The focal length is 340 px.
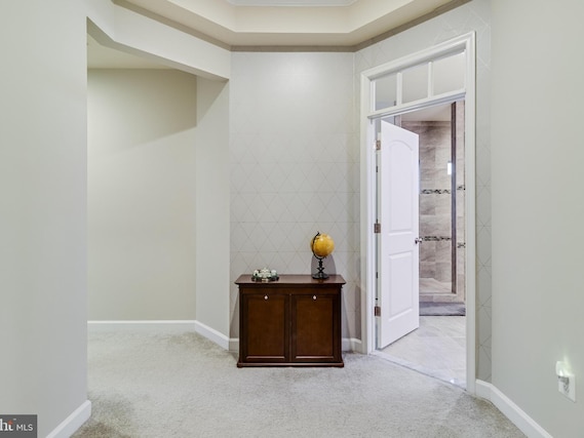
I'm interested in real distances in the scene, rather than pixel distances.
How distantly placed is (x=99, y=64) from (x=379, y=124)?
9.60 feet

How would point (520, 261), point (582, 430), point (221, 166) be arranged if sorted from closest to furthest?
point (582, 430) < point (520, 261) < point (221, 166)

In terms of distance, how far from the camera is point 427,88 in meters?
2.69

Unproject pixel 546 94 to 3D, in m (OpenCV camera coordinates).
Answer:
(1.35, -0.66, 1.78)

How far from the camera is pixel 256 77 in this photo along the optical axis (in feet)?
10.4

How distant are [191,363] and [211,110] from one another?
2.39m

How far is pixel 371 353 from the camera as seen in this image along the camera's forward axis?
3.03 metres

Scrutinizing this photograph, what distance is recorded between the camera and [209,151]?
348 cm

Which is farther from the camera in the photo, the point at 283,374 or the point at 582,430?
the point at 283,374

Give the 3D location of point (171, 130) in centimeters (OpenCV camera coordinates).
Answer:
(-130, -96, 368)

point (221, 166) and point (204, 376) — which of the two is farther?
point (221, 166)

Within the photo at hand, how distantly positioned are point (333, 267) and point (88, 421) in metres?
2.09

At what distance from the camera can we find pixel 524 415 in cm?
192

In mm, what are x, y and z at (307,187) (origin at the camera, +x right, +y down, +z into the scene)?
(144, -297, 3155)

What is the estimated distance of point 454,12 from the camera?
245 cm

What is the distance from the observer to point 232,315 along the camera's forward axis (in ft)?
10.4

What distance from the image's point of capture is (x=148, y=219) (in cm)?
369

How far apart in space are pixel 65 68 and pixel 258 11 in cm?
170

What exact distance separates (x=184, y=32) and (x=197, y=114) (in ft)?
3.04

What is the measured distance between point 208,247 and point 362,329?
1710 millimetres

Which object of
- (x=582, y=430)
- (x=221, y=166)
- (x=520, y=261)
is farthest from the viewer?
(x=221, y=166)

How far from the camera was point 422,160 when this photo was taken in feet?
17.9

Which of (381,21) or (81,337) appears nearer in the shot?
(81,337)
